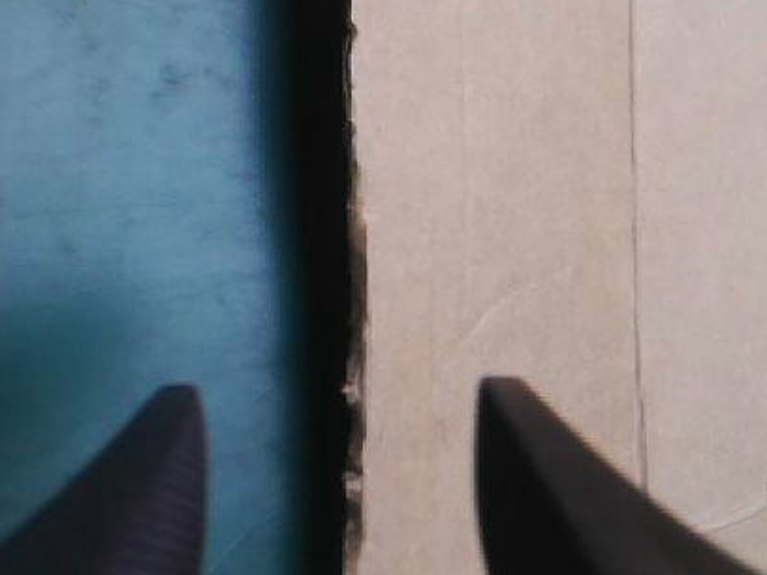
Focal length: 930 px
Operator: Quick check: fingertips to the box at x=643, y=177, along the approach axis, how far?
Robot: Estimated 142 millimeters.
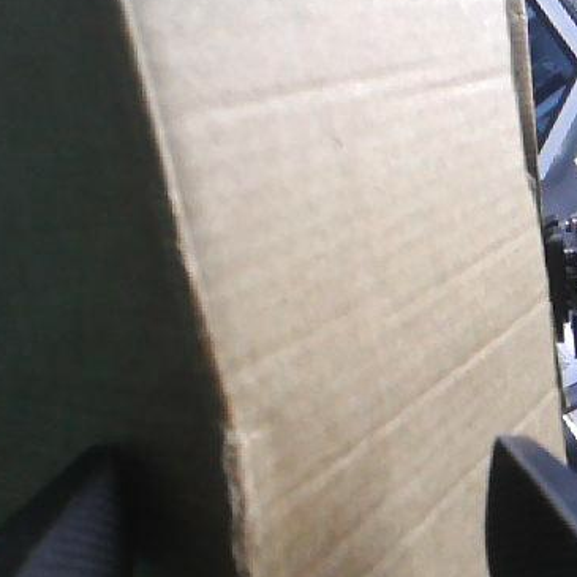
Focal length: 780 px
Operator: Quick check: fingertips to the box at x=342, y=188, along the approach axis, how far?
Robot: Estimated 24 millimeters.
